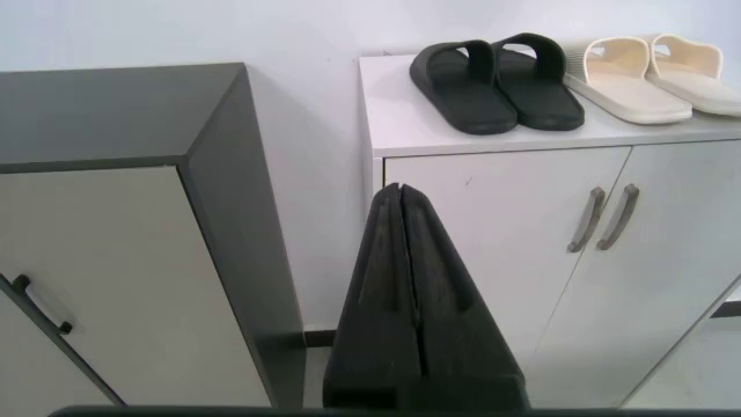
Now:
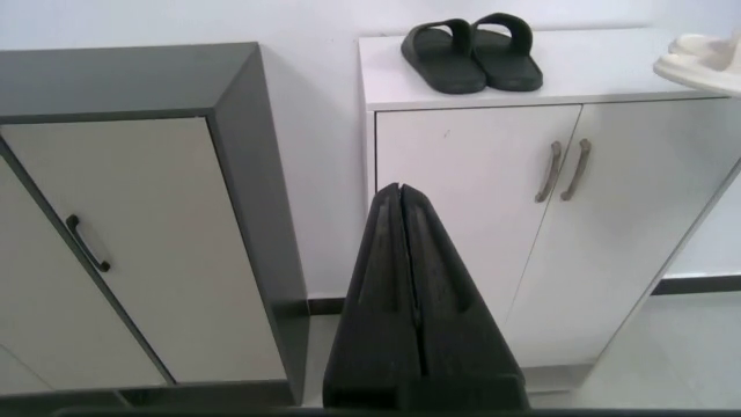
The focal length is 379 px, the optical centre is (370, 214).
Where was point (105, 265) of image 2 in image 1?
[67, 327]
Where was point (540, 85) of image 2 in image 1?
[581, 123]
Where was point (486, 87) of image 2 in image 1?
[517, 126]
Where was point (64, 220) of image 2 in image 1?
[11, 281]
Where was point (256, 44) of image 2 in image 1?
[242, 65]
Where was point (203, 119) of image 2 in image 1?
[173, 168]
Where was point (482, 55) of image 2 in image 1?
[507, 83]
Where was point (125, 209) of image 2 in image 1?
[86, 266]
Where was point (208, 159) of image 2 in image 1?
[182, 212]
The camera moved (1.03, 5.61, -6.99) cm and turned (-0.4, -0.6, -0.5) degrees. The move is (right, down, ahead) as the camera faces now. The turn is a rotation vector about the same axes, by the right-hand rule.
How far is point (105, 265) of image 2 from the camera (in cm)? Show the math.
Same point in image 1: (67, 327)
Lens distortion: small
With the camera's turn undone = (67, 327) rotated by (0.4, 0.6, 0.5) degrees = (73, 321)
Disparity in y = 321 − 265 = 56 px
Pixels from centre = 321 − 214 = 107 px
Depth = (focal length × move down − pixels from centre × move ahead) / disparity = (379 × 5.61 − 107 × (-6.99)) / 56 = (2126.19 − (-747.93)) / 56 = 2874.12 / 56 = 51.3 cm
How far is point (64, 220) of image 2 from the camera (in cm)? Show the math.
Same point in image 1: (11, 281)
Lens distortion: small
With the camera's turn undone = (11, 281) rotated by (0.4, 0.6, 0.5) degrees = (18, 275)
Disparity in y = 275 − 220 = 55 px
Pixels from centre = 275 − 214 = 61 px
Depth = (focal length × move down − pixels from centre × move ahead) / disparity = (379 × 5.61 − 61 × (-6.99)) / 55 = (2126.19 − (-426.39)) / 55 = 2552.58 / 55 = 46.4 cm
